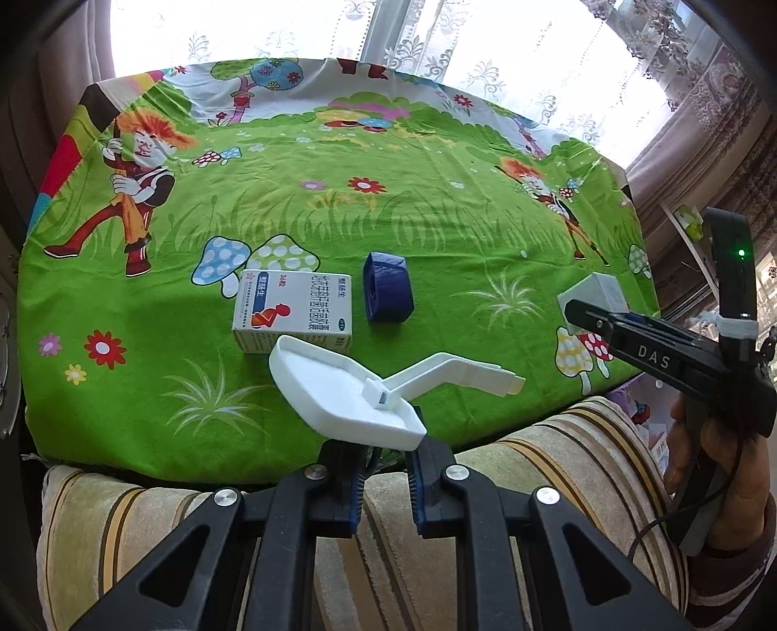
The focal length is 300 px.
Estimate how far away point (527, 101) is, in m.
0.526
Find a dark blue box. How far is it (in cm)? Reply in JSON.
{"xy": [387, 294], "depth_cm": 20.3}
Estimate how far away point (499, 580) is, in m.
0.038
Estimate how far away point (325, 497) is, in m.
0.068
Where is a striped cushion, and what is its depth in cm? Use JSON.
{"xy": [534, 466], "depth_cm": 14.6}
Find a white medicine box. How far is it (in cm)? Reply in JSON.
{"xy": [292, 311], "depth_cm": 16.1}
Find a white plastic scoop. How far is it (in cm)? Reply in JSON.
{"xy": [340, 391], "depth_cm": 8.8}
